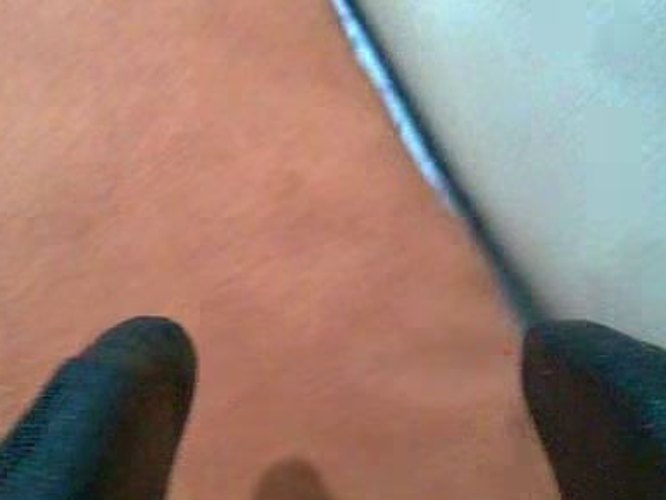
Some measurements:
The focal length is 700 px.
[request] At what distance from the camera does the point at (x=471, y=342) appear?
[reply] 0.166m.
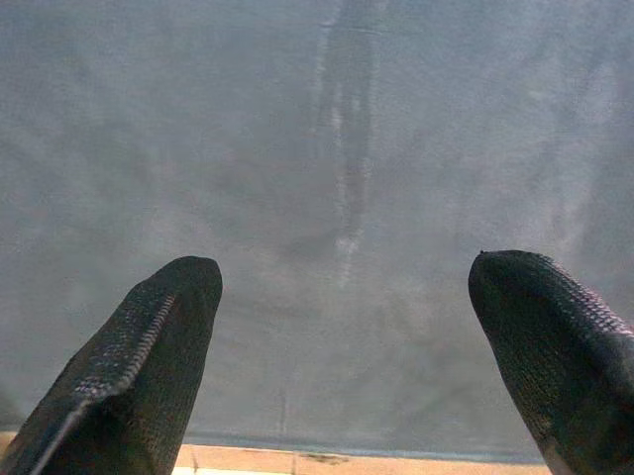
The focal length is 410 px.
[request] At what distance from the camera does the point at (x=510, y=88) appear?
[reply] 0.331m.
